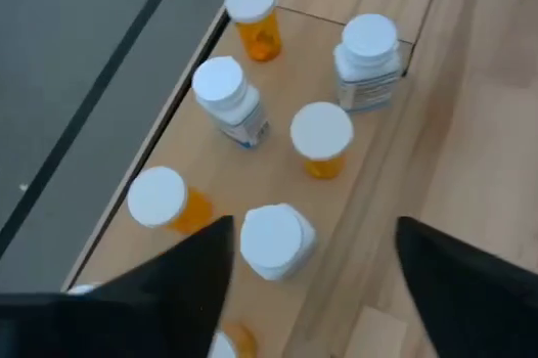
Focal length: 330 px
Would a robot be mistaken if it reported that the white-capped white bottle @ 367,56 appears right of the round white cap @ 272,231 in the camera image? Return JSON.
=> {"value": "no"}
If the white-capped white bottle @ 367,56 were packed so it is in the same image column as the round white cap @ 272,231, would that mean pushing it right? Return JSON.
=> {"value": "no"}
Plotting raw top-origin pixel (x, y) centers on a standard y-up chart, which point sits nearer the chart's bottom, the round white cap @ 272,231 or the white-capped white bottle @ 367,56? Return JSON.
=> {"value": "the white-capped white bottle"}
